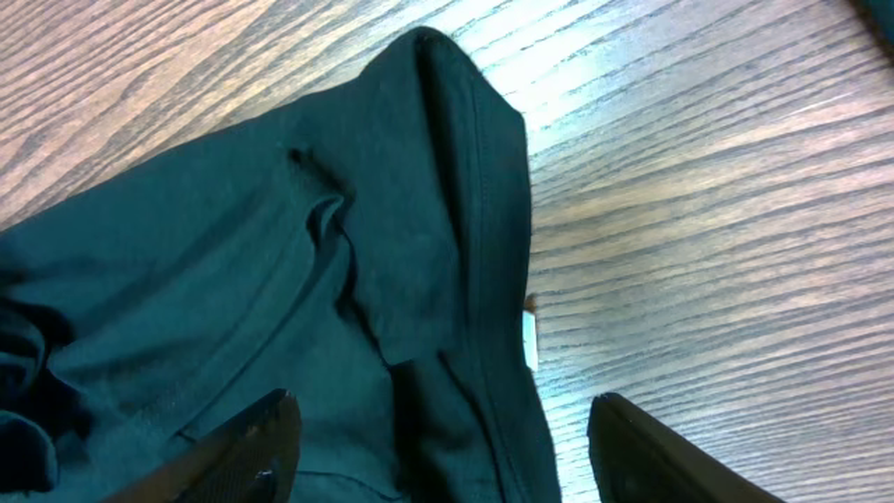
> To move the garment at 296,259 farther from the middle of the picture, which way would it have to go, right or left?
left
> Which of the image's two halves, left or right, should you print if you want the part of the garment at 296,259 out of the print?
right
